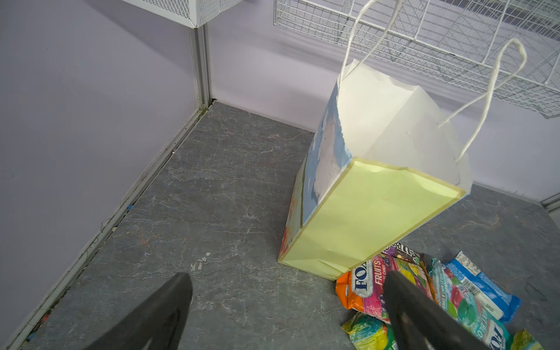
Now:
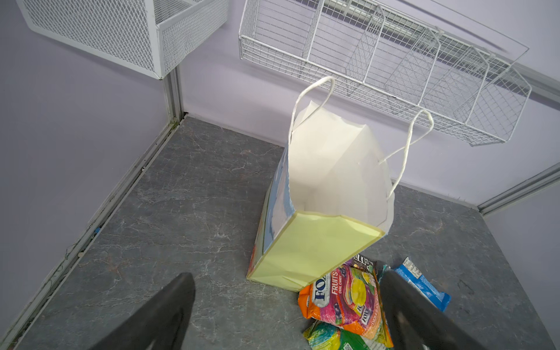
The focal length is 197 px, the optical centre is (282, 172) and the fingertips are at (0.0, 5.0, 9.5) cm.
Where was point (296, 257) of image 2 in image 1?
[341, 231]
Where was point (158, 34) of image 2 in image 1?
out of view
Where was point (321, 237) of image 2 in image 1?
[379, 199]
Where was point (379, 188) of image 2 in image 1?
[443, 152]
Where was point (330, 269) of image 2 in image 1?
[379, 250]
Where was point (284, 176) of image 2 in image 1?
[334, 127]
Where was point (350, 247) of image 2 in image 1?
[414, 215]
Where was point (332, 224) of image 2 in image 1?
[396, 180]
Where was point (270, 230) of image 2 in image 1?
[313, 195]
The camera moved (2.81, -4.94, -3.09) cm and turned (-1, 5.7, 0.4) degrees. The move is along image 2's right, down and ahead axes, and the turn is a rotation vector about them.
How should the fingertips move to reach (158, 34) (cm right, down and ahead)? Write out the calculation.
Match in image 1: out of view, so can't triangulate
Estimated depth ≈ 20.6 cm
Right of the camera ≈ -13.0 cm
Down from the camera ≈ -13.6 cm
Offset = (right, down, depth) − fingertips = (-13.0, -13.6, 20.6) − (0.0, 5.0, 9.5) = (-13.0, -18.6, 11.1) cm
Would the fingertips close on that exact spot? no
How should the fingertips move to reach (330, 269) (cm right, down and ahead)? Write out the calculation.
Match in image 1: (379, 250)
Lens distortion: small, but non-square pixels can throw off triangulation
Estimated depth ≈ 29.5 cm
Right of the camera ≈ 7.3 cm
Down from the camera ≈ 13.5 cm
Offset = (right, down, depth) − fingertips = (7.3, 13.5, 29.5) − (0.0, 5.0, 9.5) = (7.3, 8.5, 20.0) cm
Would the fingertips close on that exact spot? no
